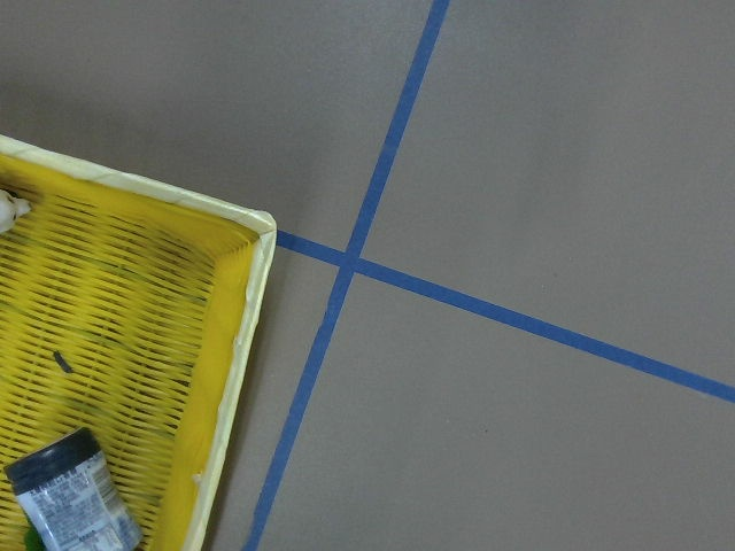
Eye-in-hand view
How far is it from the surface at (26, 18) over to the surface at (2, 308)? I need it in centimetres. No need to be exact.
19
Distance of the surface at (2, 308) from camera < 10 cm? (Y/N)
N
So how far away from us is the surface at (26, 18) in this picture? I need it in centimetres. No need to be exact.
34
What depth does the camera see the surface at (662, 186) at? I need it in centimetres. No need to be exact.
36
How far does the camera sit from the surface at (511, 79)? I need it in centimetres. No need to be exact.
36
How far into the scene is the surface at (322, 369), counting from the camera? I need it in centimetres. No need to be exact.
35
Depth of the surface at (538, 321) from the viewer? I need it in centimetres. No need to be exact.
36
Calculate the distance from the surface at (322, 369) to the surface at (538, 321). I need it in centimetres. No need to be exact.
15
